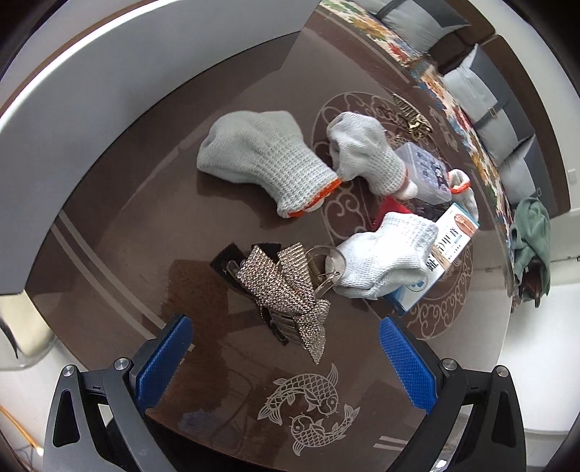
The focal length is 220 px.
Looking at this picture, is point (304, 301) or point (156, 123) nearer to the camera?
point (304, 301)

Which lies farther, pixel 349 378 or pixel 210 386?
pixel 349 378

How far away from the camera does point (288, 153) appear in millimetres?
143

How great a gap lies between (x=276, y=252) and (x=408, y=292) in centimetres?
12.8

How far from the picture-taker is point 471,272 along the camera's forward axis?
0.988ft

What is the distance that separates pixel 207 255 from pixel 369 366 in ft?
0.61

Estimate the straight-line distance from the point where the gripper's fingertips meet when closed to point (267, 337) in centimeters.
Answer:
4.4

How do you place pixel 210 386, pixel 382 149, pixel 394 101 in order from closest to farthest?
pixel 210 386 < pixel 382 149 < pixel 394 101

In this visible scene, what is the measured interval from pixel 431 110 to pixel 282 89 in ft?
1.24

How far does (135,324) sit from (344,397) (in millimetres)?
195

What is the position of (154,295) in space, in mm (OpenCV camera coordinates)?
(-90, 30, 135)

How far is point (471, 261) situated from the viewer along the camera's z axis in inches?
11.98

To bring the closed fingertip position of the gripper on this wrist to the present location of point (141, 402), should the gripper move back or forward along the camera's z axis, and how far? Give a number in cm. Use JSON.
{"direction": "back", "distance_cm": 7.7}

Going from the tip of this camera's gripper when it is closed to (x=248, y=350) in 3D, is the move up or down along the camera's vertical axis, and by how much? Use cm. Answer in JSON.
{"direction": "down", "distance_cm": 3.9}

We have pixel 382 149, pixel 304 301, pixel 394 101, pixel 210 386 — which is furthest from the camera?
pixel 394 101

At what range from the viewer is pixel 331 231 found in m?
0.19

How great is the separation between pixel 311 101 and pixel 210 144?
150 millimetres

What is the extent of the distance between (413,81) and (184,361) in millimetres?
627

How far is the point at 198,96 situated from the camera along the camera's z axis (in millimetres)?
160

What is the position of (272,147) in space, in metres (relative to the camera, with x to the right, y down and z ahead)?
(-0.007, -0.070, 0.138)

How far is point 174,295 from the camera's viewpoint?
0.14 m

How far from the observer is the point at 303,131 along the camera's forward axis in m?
0.19

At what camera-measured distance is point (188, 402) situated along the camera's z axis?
13.2 cm

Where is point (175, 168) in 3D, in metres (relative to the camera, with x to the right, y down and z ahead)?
(-0.083, -0.064, 0.149)

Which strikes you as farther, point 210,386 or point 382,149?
point 382,149

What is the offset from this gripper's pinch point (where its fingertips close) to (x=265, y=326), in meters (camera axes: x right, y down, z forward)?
(-0.013, 0.021, 0.031)

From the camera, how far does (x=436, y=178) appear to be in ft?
0.73
